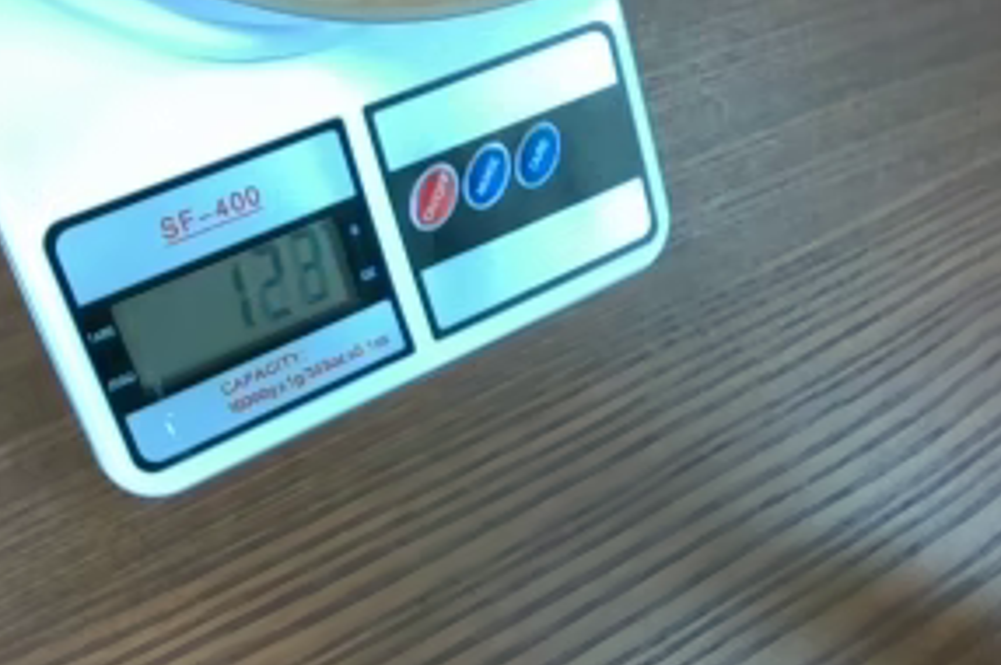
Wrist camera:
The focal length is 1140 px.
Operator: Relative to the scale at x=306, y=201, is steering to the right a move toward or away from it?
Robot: away from
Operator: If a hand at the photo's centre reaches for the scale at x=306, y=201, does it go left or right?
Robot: left
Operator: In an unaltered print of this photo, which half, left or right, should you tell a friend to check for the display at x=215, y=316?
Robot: left
